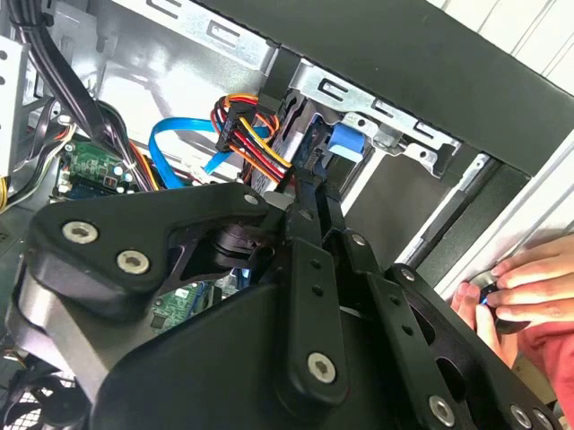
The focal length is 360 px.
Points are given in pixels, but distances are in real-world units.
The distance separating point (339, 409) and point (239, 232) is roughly 5.7 cm.
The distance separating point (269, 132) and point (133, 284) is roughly 17.7 cm.
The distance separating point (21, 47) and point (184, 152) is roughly 19.7 cm.
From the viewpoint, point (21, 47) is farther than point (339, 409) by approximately 6.8 cm.
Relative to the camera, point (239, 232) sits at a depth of 10.7 cm.
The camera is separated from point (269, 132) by 22.8 cm.
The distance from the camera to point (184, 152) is 33.1 cm.
